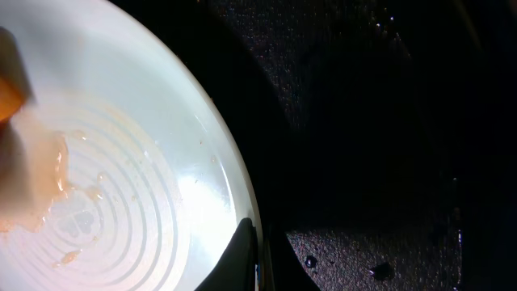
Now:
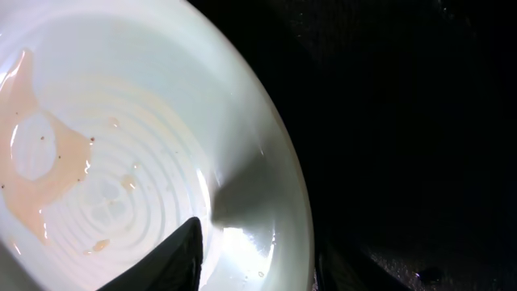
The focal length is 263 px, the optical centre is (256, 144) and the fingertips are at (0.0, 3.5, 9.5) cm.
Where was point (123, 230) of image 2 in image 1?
[91, 241]
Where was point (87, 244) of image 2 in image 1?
[56, 256]
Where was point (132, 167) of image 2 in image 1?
[97, 178]
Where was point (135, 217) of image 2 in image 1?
[103, 227]
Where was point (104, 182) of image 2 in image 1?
[70, 194]
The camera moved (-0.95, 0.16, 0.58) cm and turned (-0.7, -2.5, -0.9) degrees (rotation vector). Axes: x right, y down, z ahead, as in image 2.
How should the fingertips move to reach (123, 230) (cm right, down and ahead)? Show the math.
Same point in image 1: (91, 241)
Lens distortion: small, but the shift is too small to rely on once the turn is undone
Depth: about 11.6 cm
Right of the camera = (x - centre x) * depth / focal length = (123 - 256) * 11.6 / 263 = -5.9 cm
Down from the camera = (y - centre y) * depth / focal length = (230 - 144) * 11.6 / 263 = 3.8 cm
From the fingertips = (right, down, depth) - fingertips = (-5.9, 3.8, 11.6) - (0.0, 3.5, 9.5) = (-5.9, 0.3, 2.1) cm
Between the fingers? no
